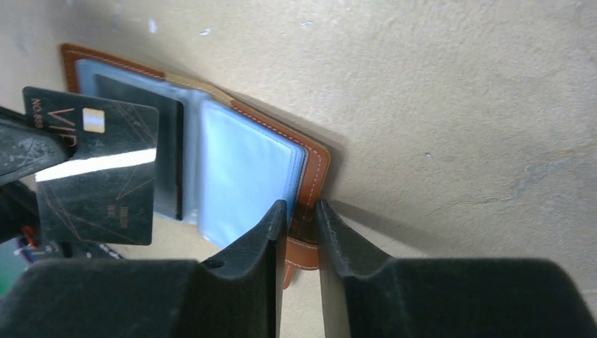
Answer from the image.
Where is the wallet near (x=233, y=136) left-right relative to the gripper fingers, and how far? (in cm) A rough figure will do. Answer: 3 left
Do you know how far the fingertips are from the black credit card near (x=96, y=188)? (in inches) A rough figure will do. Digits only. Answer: 4
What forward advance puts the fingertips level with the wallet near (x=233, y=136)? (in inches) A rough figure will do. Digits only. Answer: 1
